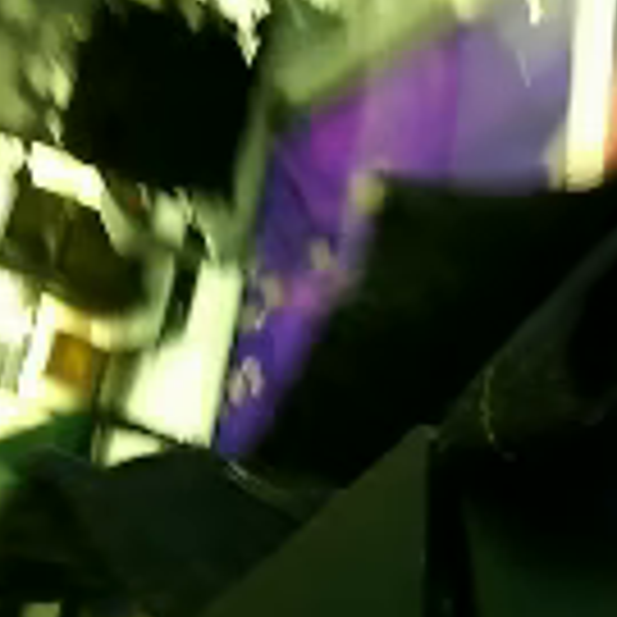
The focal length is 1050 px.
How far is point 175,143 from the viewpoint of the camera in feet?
7.509

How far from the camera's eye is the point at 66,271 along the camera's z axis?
11.077 feet

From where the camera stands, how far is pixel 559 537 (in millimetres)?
122

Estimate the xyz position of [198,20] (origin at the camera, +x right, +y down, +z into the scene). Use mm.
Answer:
(-239, -630, 2303)

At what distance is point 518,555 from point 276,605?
0.029 meters

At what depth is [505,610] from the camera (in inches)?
4.27

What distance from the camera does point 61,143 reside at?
2.324 meters

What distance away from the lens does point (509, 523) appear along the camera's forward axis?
0.126 meters

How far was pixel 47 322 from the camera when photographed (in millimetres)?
3390

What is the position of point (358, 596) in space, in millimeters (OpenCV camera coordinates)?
(5, 30, 107)

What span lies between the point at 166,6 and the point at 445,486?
7.499 feet

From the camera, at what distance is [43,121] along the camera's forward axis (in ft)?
7.624

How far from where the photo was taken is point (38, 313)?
3.380 m

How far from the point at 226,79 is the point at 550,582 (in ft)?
7.390

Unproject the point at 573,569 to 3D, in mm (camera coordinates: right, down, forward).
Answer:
(29, 28, 113)
